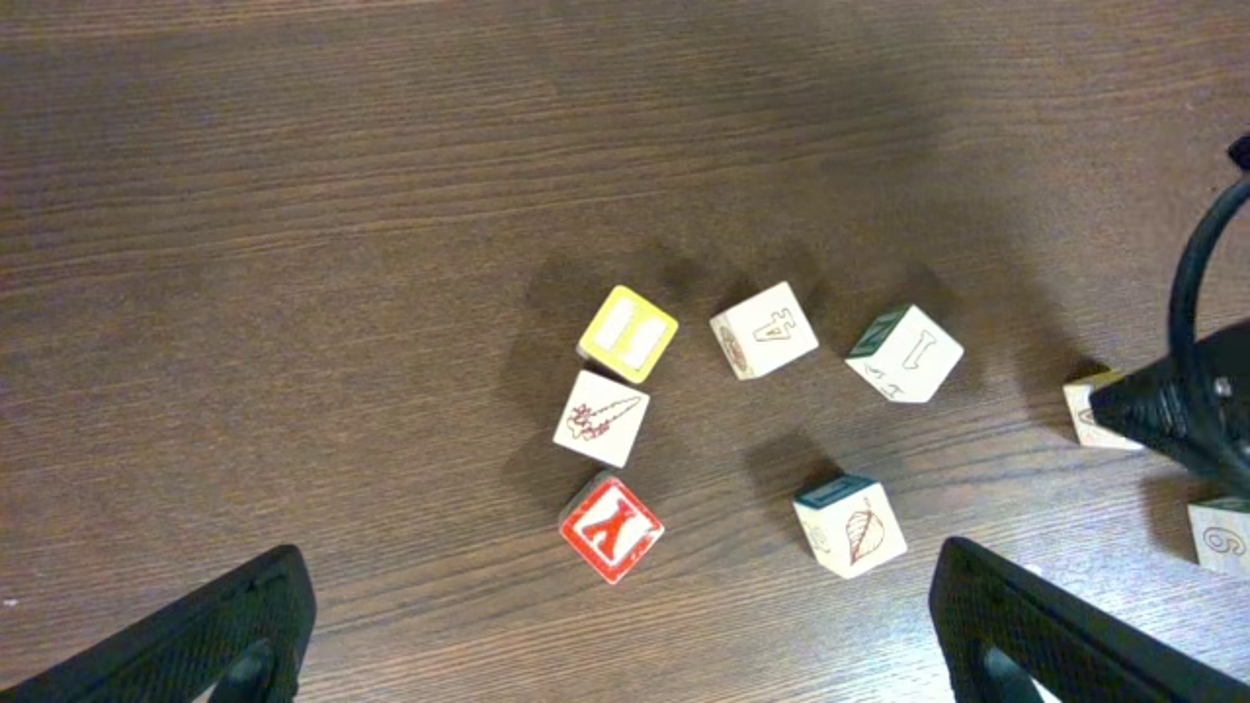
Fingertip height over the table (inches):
7.2
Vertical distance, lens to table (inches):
11.0
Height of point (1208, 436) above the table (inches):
3.3
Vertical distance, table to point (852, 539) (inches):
1.2
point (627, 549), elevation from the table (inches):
1.2
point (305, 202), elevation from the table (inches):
0.0
